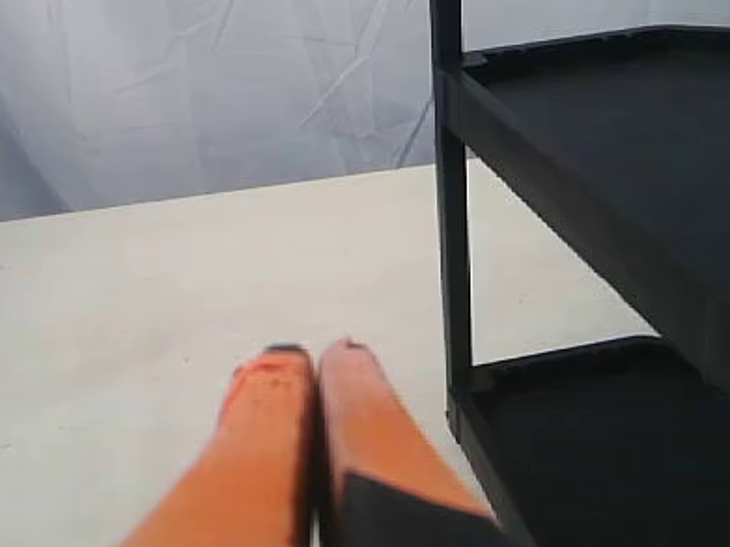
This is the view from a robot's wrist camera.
Give me the range from the camera to the surface at (249, 14). Answer in a sentence.
The depth is 0.764 m.

Give me the range from the camera to the rack @ (611, 224). Answer in a sentence.
The depth is 0.238 m.

Give me the range from the camera to the surface at (77, 467). Answer in a sentence.
The depth is 0.458 m.

Give me the range from the camera to the surface at (463, 445). Answer in a sentence.
The depth is 0.454 m.

Give me the range from the camera to the surface at (359, 116). Answer in a sentence.
The depth is 0.833 m.

Give me the range from the camera to the surface at (503, 135). Answer in a sentence.
The depth is 0.302 m.

